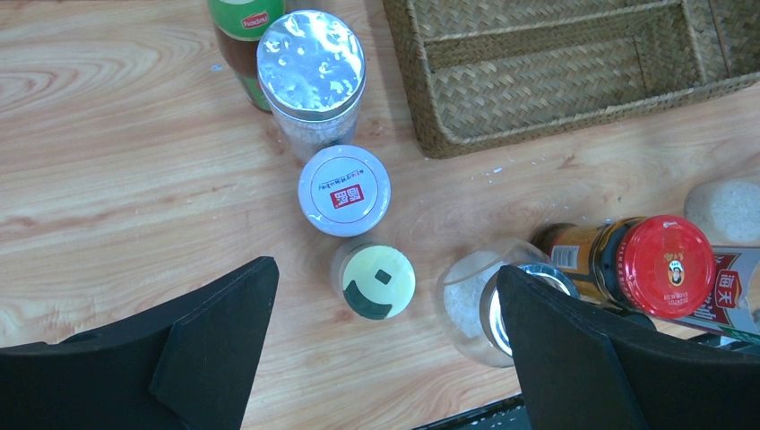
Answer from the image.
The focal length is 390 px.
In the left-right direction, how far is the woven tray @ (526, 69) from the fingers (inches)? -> right by 5.2 inches
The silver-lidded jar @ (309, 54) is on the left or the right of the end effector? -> left
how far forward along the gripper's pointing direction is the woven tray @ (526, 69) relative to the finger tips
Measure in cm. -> 27.8 centimetres
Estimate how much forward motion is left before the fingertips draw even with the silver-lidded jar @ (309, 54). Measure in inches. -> 4.4 inches
